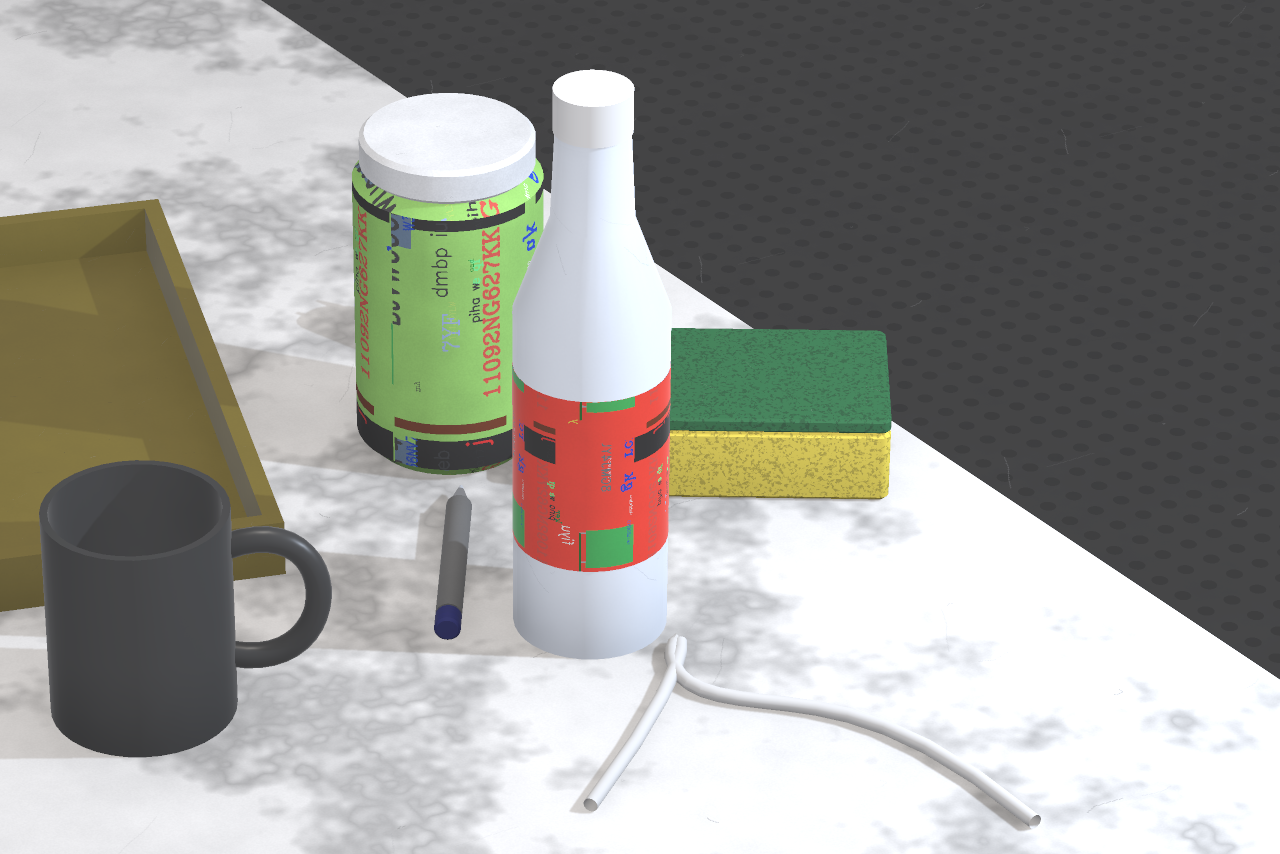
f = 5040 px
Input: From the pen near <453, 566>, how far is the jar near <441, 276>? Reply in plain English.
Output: Looks like 0.12 m.
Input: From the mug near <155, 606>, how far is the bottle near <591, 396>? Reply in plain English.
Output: Looks like 0.18 m.
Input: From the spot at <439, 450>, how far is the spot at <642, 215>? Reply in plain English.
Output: Looks like 1.48 m.
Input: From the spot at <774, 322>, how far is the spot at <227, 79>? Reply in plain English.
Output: Looks like 1.07 m.
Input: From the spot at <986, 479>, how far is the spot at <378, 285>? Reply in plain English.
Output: Looks like 1.25 m.
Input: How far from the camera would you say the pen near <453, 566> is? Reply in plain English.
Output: Close to 1.98 m.
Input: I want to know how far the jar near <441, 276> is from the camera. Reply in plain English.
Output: I'd say 2.00 m.
